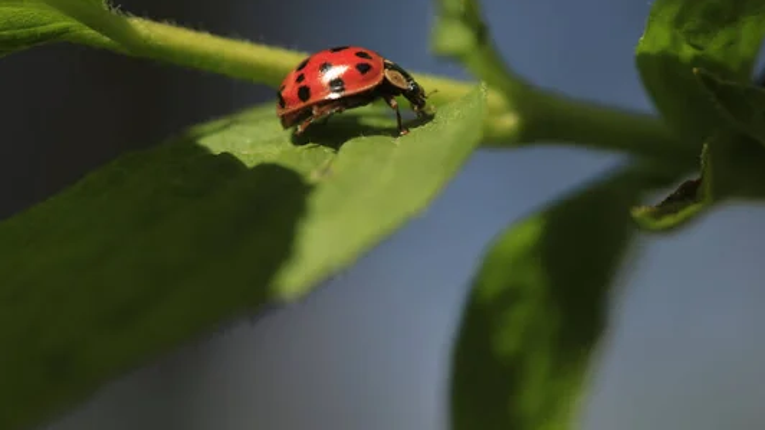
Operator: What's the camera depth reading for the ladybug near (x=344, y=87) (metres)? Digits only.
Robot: 0.078
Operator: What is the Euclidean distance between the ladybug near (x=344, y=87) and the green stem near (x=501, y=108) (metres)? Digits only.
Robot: 0.008
